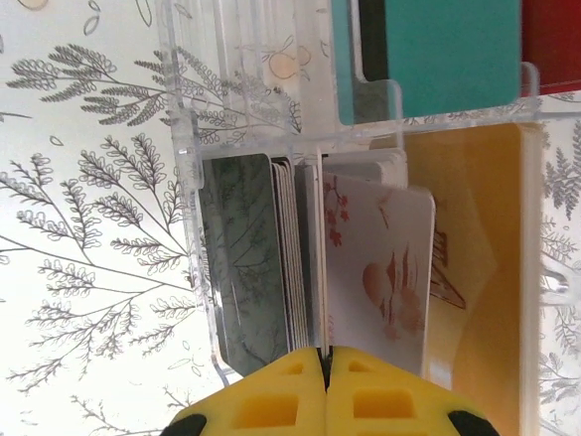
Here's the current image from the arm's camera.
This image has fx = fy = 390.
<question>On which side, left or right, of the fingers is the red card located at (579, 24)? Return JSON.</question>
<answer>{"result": "right"}</answer>
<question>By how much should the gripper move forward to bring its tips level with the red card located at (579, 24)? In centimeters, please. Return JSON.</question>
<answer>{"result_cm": 3.2}</answer>
